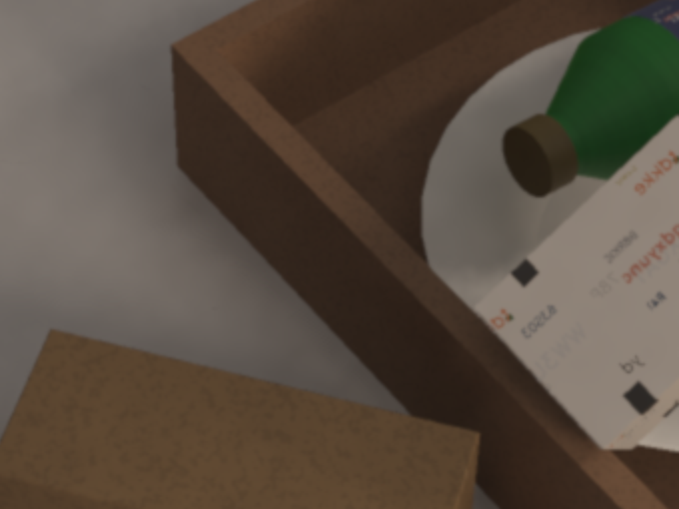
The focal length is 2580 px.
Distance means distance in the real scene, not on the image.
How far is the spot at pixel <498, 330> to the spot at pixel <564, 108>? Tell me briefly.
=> approx 12.1 centimeters
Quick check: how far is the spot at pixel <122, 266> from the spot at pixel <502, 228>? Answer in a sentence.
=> That's roughly 15.5 centimeters.
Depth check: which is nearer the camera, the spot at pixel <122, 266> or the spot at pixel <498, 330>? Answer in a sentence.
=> That's the spot at pixel <498, 330>.
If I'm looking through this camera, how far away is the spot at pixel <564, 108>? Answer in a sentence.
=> I'd say 99.4 centimeters.
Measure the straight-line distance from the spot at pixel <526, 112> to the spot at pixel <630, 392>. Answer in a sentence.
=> I get 21.5 centimeters.
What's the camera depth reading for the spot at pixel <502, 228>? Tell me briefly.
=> Maybe 105.2 centimeters.
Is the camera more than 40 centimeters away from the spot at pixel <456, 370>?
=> Yes.
